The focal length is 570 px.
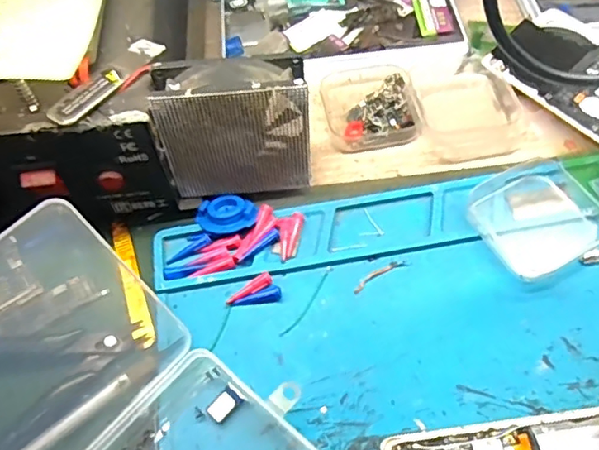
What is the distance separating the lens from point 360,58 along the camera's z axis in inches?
15.62

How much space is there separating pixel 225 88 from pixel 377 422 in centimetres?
17.9

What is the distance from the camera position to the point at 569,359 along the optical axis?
28.2cm

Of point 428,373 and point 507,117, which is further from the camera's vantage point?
point 507,117

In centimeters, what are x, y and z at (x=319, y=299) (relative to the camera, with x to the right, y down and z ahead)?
(1.1, 4.1, 30.7)

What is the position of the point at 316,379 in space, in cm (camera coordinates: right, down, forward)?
(0.9, 7.7, 28.4)

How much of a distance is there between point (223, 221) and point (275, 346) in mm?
79

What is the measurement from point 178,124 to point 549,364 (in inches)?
8.77

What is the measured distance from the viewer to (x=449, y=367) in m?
0.282

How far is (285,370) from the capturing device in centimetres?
28.6

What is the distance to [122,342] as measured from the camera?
30.0cm

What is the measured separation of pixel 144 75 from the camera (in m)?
0.290

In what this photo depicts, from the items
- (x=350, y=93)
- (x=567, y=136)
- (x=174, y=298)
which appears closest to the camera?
(x=174, y=298)

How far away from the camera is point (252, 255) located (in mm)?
322

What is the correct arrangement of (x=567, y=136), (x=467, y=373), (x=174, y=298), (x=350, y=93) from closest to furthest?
(x=467, y=373) → (x=174, y=298) → (x=567, y=136) → (x=350, y=93)

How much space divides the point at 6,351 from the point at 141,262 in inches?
3.25

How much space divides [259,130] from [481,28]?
214 millimetres

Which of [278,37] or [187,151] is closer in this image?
[187,151]

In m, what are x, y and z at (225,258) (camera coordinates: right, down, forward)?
(-0.042, 0.019, 0.321)

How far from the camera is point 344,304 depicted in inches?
11.94

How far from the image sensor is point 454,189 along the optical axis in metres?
0.337

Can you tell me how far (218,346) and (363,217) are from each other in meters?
0.112

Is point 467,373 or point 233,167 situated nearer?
point 467,373
